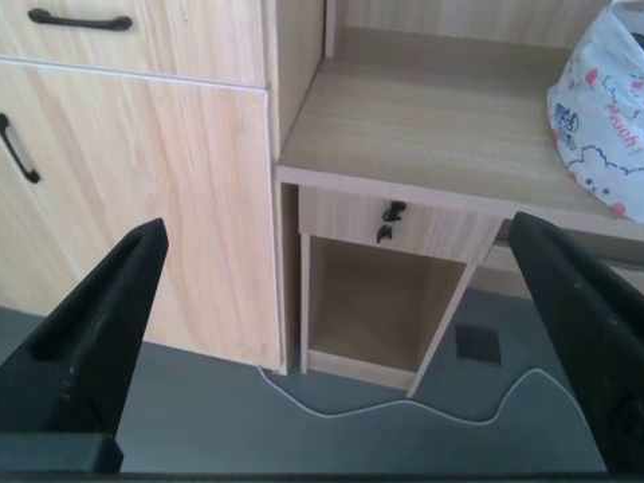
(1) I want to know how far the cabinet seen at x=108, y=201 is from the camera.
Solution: It's 68.7 centimeters away.
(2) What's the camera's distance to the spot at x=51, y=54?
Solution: The spot at x=51, y=54 sits about 51.5 centimeters away.
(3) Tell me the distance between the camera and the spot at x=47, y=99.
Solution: Approximately 56.3 centimeters.
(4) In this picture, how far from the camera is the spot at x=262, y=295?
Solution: Maybe 80.1 centimeters.
